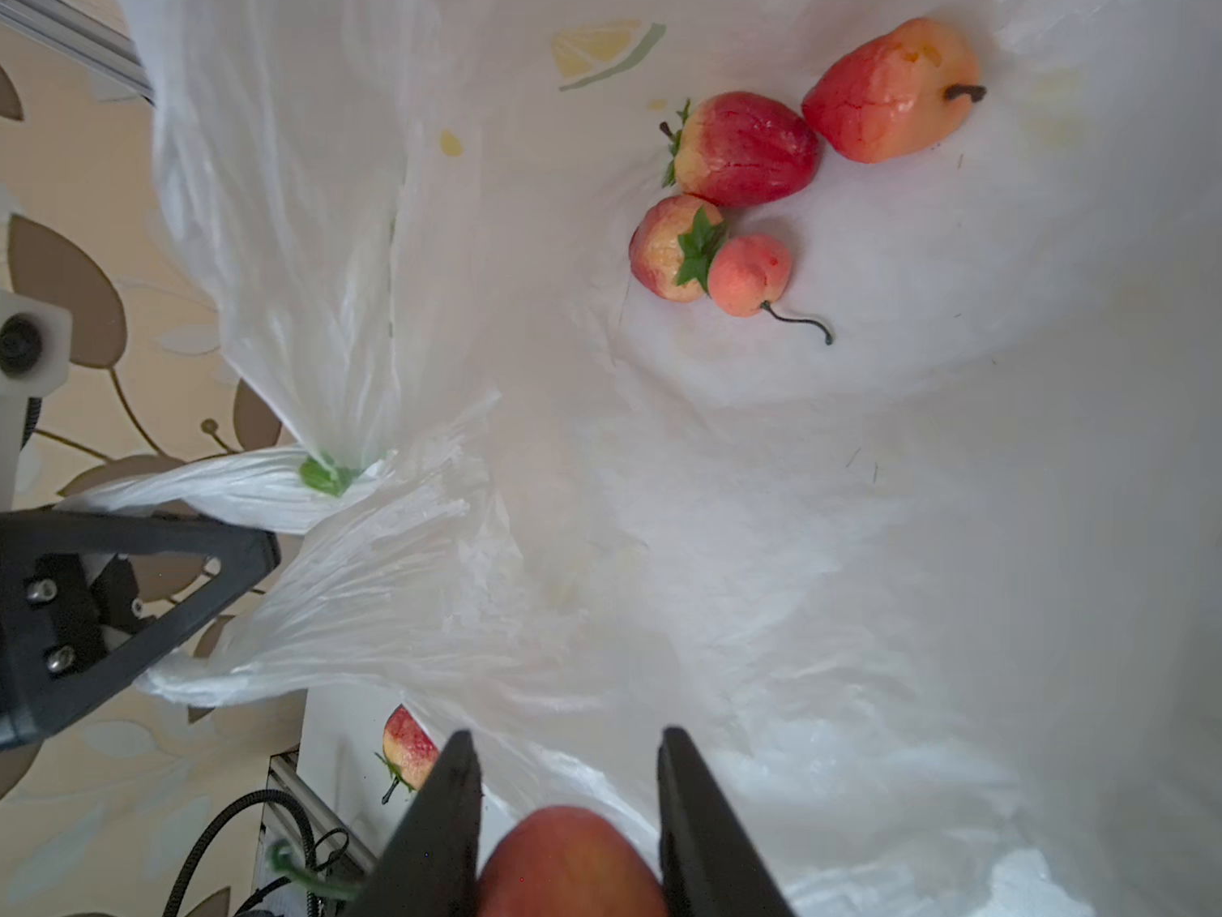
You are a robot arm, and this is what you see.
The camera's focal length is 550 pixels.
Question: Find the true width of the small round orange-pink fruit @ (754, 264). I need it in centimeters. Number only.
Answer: 3.8

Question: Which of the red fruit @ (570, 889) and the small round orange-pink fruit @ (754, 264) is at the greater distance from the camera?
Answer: small round orange-pink fruit

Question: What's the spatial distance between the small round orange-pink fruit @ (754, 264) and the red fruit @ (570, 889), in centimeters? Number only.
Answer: 26.6

